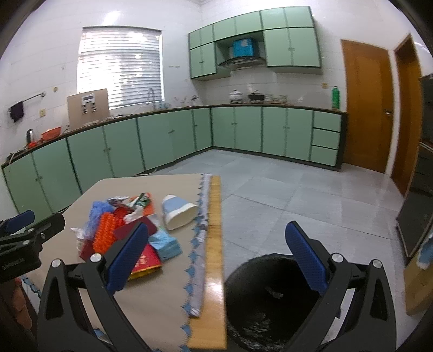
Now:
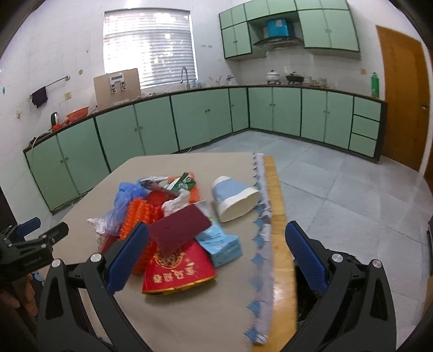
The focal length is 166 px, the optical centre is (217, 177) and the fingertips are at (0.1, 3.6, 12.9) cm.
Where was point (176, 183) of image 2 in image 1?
[136, 202]
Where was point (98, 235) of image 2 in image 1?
[78, 241]
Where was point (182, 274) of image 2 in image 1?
[138, 263]
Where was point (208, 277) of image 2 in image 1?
[155, 265]
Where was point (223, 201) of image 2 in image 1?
[168, 214]
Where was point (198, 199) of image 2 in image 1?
[151, 212]
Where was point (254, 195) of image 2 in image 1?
[192, 208]
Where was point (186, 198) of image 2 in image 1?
[140, 212]
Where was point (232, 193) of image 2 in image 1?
[175, 207]
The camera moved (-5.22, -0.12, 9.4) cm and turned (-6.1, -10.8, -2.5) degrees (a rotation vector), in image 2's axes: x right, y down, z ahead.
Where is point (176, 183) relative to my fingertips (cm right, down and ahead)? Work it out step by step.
Same point in image 1: (136, 202)
Lens distortion: small
Without the rotation = (136, 202) rotated by (6.1, 10.8, 2.5) degrees = (172, 180)
Parallax in x = 172 - 176 = -4 px, too small to triangulate
Estimated depth: about 34.9 cm
Right of the camera: about -8.8 cm
Down from the camera: about 1.5 cm
From the fingertips = (right, down, depth) - fingertips = (-8.8, 1.5, 34.9) - (0.1, 3.6, 12.9) = (-8.9, -2.1, 22.0) cm
Is that point where the fingertips would close? no
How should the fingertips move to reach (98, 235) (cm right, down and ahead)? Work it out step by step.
Same point in image 1: (78, 241)
Lens distortion: too large to triangulate
Estimated depth: about 21.9 cm
Right of the camera: about -20.7 cm
Down from the camera: about 10.1 cm
From the fingertips = (right, down, depth) - fingertips = (-20.7, 10.1, 21.9) - (0.1, 3.6, 12.9) = (-20.8, 6.5, 9.0) cm
Is that point where the fingertips would close? no
